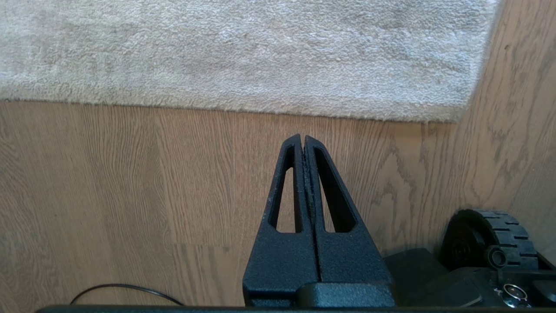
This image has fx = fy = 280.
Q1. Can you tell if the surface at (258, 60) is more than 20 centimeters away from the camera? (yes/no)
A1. Yes

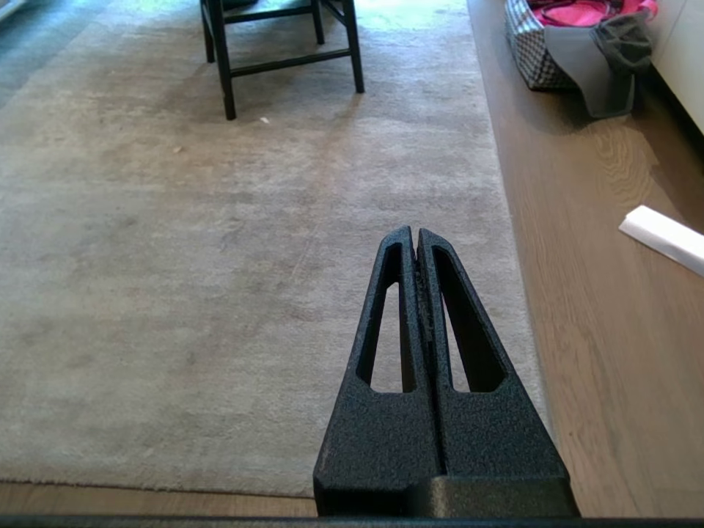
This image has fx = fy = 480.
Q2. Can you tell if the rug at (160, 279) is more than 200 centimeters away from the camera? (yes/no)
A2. No

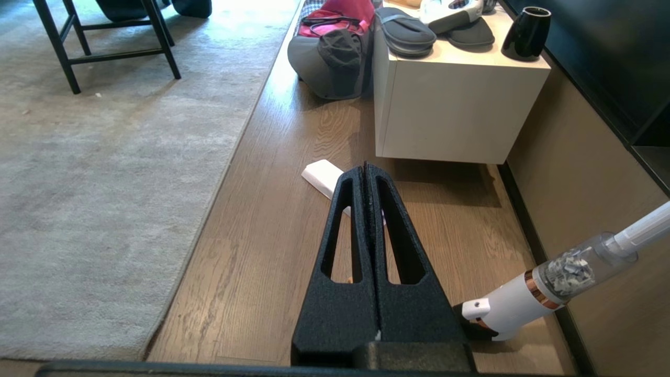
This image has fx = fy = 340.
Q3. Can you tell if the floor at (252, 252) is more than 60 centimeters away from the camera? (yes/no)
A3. Yes

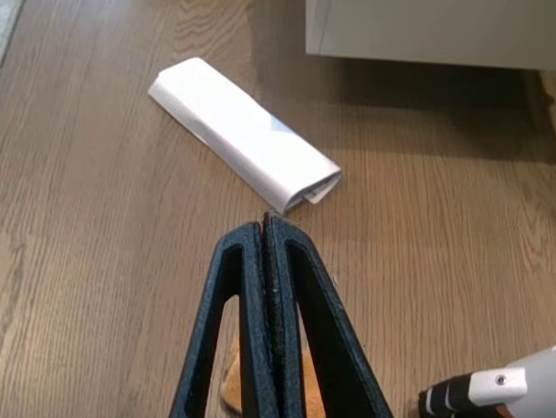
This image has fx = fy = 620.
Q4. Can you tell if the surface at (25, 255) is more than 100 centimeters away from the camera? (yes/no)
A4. No

